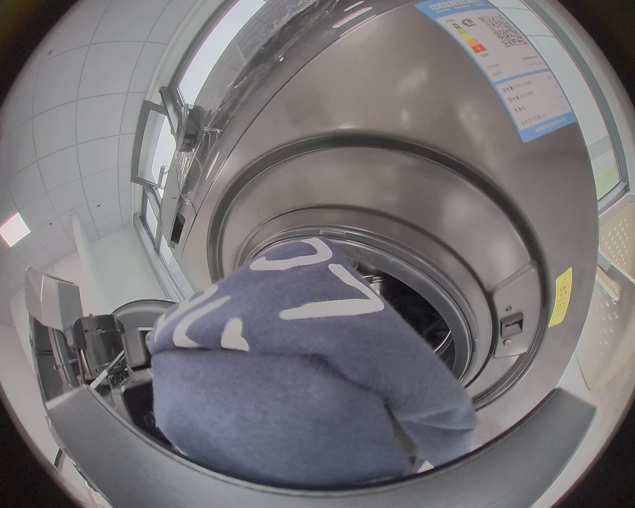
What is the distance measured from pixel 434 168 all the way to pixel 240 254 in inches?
8.58

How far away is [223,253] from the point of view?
0.747ft

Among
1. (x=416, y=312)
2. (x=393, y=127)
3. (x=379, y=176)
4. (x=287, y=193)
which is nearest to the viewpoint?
(x=393, y=127)

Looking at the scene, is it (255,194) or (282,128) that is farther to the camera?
(255,194)

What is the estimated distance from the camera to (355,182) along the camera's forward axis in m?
0.111

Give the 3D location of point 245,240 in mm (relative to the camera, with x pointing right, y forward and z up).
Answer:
(-86, 195, 15)

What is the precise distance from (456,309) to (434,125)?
0.420 feet

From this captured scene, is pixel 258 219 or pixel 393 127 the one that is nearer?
pixel 393 127

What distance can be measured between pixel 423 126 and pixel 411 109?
0.012 meters

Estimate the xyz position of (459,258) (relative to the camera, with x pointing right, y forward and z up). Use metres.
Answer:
(0.099, 0.098, -0.004)

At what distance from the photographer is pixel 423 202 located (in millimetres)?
96

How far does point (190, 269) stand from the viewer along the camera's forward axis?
0.312 meters

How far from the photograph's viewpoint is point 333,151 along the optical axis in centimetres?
10.5

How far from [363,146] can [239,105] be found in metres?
0.113

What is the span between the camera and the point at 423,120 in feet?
0.231

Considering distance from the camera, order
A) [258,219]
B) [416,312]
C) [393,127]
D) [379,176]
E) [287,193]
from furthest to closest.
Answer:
[416,312] > [258,219] > [287,193] > [379,176] > [393,127]

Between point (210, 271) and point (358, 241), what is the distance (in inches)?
10.05

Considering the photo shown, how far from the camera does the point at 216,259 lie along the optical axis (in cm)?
24.1

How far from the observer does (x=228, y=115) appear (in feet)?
0.384

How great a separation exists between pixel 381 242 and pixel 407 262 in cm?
2.3

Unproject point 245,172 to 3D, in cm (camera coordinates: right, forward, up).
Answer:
(-6.5, 14.1, 7.3)

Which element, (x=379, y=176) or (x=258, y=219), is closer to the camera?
(x=379, y=176)

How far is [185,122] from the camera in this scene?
0.131 meters
